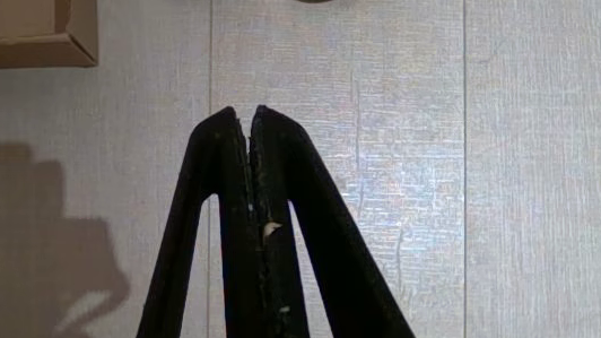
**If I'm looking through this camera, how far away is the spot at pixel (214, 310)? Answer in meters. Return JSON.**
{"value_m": 0.570}

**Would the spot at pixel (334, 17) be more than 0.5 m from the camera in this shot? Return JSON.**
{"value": true}

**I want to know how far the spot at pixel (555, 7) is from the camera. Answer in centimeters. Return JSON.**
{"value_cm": 61.7}

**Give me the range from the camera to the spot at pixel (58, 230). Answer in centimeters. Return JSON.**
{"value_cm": 56.7}

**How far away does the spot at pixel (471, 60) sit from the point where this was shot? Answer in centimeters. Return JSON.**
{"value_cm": 60.9}

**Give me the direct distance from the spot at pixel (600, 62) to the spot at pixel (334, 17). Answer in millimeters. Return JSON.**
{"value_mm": 216}

